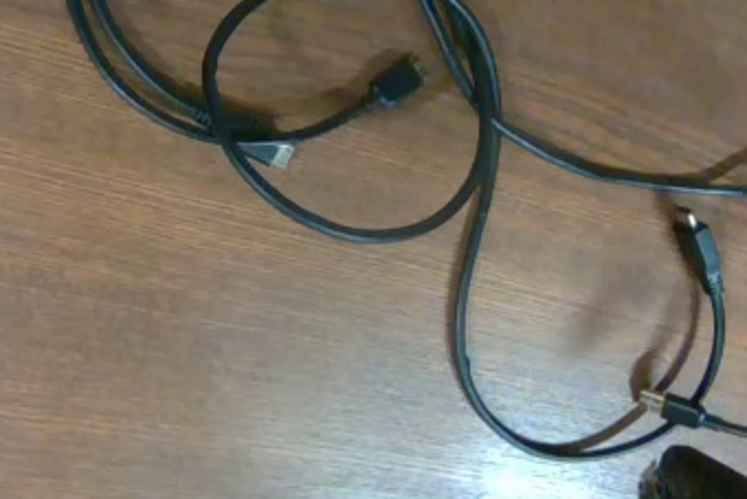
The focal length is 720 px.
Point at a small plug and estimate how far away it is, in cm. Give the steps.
Pixel: (396, 82)
Edge pixels: (372, 99), (421, 66)
Apparent size = √((421 - 372)² + (99 - 66)²) = 59 px
Physical size ≈ 2.8 cm
Distance from the camera = focal length · physical size / apparent size = 720 · 2.8 / 59 = 34.2 cm
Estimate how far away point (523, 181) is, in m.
0.355
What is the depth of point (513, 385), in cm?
37.1
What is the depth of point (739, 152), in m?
0.385
